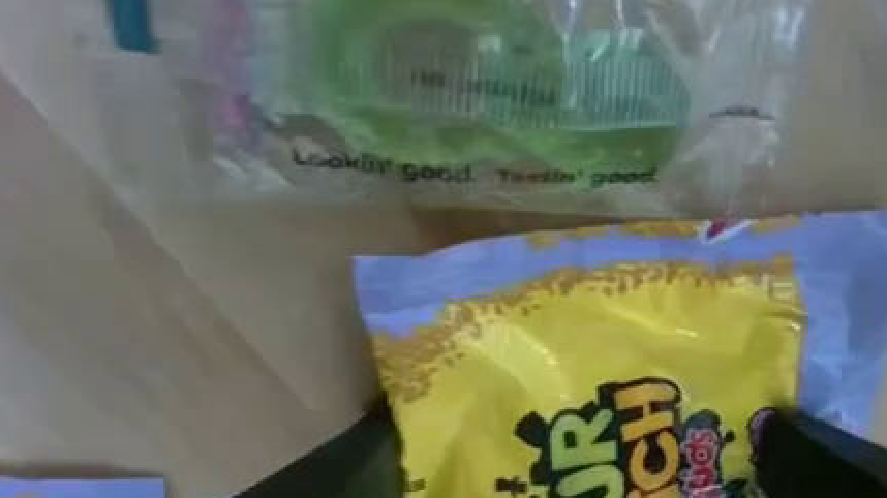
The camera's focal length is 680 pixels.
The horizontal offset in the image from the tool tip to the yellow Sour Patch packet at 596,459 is 0.003 metres left.
